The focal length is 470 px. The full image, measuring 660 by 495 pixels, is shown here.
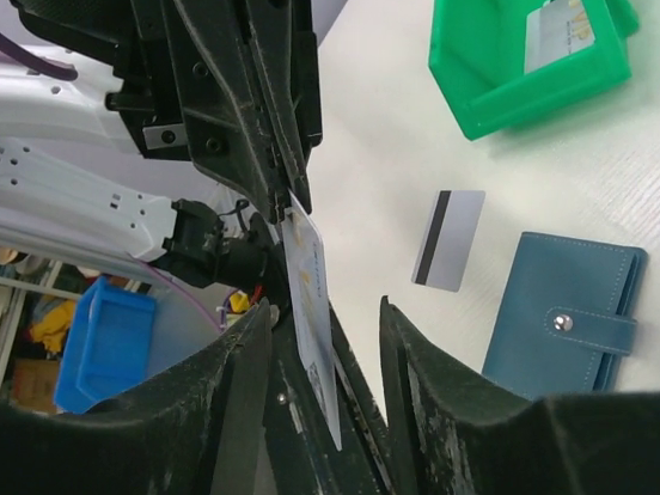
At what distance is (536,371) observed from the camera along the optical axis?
28.0 centimetres

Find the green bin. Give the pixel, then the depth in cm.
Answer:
(497, 93), 33.2 cm

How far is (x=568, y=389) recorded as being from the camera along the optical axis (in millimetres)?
262

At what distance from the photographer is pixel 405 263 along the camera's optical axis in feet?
1.389

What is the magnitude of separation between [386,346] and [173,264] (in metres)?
0.455

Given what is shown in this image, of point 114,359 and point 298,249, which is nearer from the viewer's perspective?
point 298,249

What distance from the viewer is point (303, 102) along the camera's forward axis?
0.206 m

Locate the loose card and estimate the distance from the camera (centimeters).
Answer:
(448, 239), 39.0 centimeters

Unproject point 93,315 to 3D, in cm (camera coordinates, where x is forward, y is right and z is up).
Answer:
(85.4, -42.6, -12.2)

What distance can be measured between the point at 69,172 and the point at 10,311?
8.089ft

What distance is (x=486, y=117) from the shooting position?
1.147 ft

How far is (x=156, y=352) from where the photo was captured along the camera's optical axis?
86.5 cm

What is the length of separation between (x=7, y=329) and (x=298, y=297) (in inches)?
107.61

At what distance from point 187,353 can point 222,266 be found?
251mm

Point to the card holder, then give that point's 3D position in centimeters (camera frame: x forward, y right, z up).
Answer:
(544, 309), at (28.9, 13.5, -3.9)

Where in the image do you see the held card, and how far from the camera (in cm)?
(313, 309), 15.3 cm

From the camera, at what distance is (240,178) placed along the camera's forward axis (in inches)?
7.03

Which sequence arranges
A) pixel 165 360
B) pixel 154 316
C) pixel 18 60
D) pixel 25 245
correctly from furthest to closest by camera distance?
pixel 154 316, pixel 165 360, pixel 25 245, pixel 18 60

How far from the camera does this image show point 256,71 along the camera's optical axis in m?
0.159

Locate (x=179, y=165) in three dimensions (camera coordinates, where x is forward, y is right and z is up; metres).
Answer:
(0.824, -0.261, 0.142)
